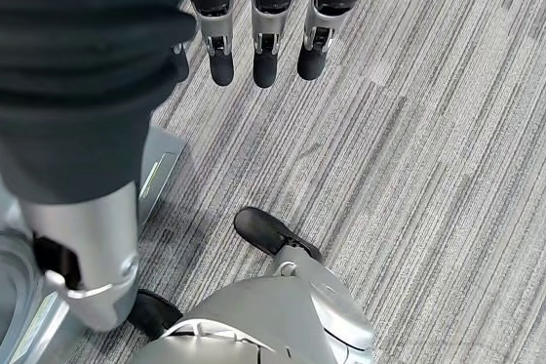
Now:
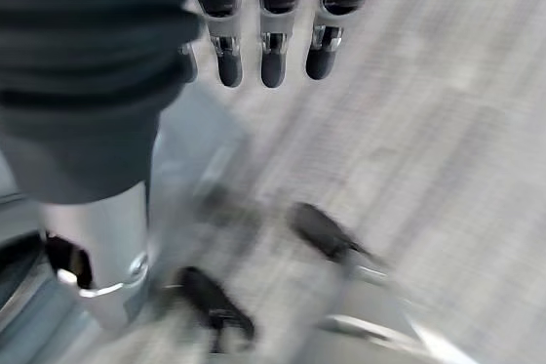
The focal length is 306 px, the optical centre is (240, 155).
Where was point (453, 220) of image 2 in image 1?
[386, 204]
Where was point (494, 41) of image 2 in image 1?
[404, 36]
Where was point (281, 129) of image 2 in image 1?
[220, 136]
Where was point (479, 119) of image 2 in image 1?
[398, 109]
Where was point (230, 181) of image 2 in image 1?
[175, 194]
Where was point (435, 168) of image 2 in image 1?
[365, 158]
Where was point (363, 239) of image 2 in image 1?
[308, 233]
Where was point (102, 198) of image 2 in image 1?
on the gripper
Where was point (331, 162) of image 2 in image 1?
[271, 163]
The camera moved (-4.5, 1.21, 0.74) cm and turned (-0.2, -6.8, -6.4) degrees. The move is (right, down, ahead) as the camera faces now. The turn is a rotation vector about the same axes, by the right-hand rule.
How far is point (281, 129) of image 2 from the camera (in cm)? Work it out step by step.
In image 1: (220, 136)
Lens distortion: small
With the camera's turn undone = (220, 136) rotated by (0.2, 6.8, 6.4) degrees = (259, 135)
Parallax in x = 259 − 281 = -22 px
Pixels from centre = 259 − 240 = 19 px
Depth = (focal length × move right − pixels from centre × move ahead) / parallax = (306 × (-4.5) − 19 × 0.74) / (-22) = (-1377 − 14.06) / (-22) = -1391.06 / (-22) = 63.2 cm
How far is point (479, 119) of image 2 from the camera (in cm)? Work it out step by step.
In image 1: (398, 109)
Lens distortion: small
With the camera's turn undone = (398, 109) rotated by (0.2, 6.8, 6.4) degrees = (452, 126)
Parallax in x = 452 − 479 = -27 px
Pixels from centre = 452 − 240 = 212 px
Depth = (focal length × move right − pixels from centre × move ahead) / parallax = (306 × (-4.5) − 212 × 0.74) / (-27) = (-1377 − 156.88) / (-27) = -1533.88 / (-27) = 56.8 cm
